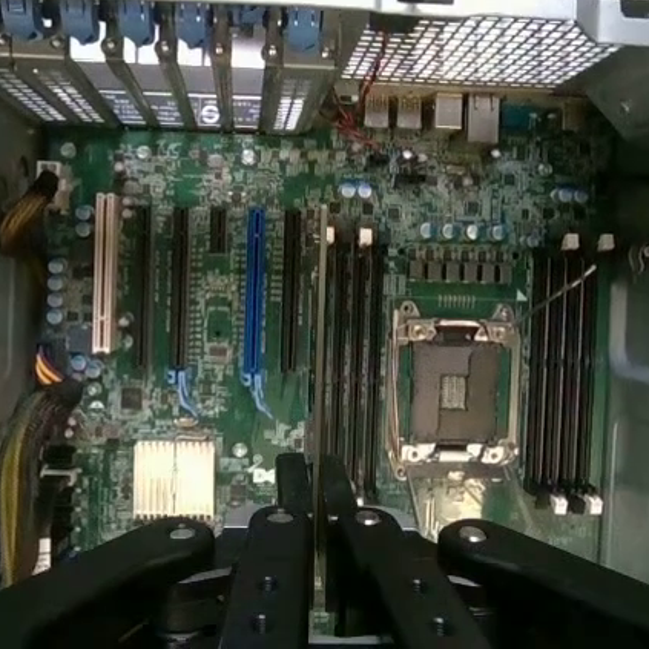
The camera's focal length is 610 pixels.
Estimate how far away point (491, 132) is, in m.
0.313
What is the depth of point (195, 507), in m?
0.335
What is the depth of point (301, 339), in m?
0.342
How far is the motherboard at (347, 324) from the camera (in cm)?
34.7
